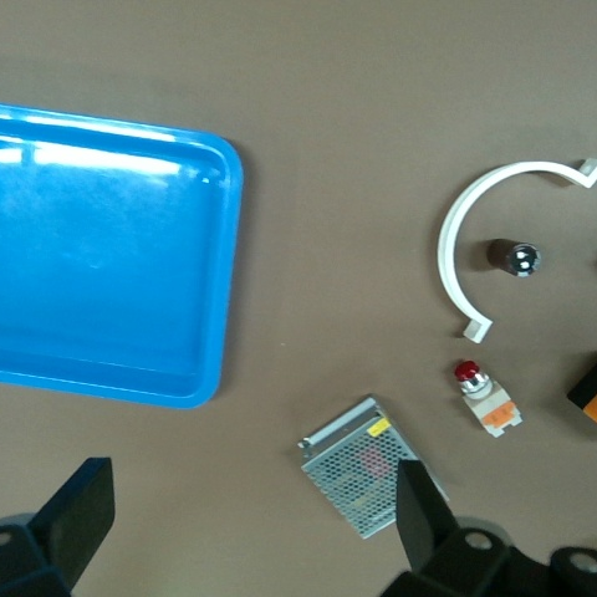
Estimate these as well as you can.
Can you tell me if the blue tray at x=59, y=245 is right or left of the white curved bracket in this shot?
Left.
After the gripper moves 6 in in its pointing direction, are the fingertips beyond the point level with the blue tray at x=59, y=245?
No.
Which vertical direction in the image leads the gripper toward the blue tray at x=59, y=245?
Up.
